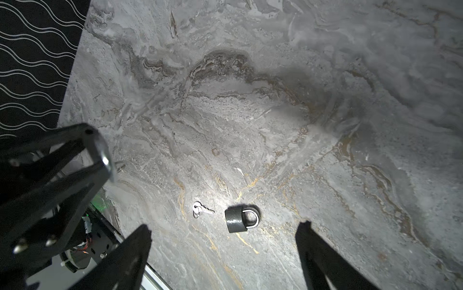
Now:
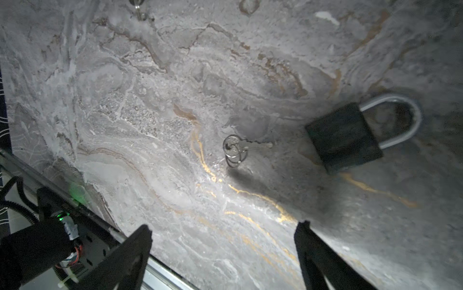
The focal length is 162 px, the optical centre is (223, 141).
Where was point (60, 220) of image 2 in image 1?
[82, 218]
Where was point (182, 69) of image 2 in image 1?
[182, 162]
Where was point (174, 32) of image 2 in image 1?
[183, 145]
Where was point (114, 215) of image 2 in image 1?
[121, 223]
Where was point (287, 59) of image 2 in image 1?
[225, 179]
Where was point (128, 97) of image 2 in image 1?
[150, 162]
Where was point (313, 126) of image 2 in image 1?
[227, 212]
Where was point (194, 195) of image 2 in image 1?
[173, 225]
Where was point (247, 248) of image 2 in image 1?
[193, 259]
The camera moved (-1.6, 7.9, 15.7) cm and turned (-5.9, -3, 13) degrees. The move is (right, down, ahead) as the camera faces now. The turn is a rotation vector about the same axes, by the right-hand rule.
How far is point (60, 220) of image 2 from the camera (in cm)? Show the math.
In image 1: (82, 218)
Lens distortion: small, but non-square pixels can throw off triangulation
Depth ≈ 23.8 cm
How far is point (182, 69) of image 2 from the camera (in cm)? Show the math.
In image 1: (182, 162)
Lens distortion: small, but non-square pixels can throw off triangulation
Depth ≈ 14.2 cm
